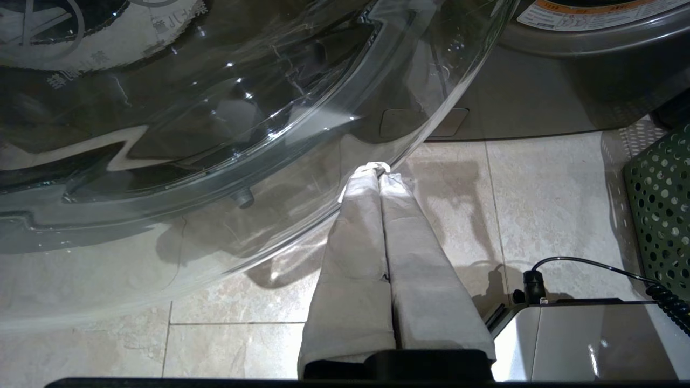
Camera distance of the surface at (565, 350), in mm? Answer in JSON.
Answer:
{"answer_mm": 432}
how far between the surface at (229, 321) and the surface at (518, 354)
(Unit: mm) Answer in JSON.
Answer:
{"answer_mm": 497}
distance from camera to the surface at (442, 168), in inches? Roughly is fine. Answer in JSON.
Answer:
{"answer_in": 30}
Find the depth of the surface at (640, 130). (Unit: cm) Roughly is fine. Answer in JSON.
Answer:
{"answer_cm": 79}
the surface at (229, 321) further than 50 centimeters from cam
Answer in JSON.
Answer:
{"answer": true}
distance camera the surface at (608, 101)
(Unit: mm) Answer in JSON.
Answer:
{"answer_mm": 666}
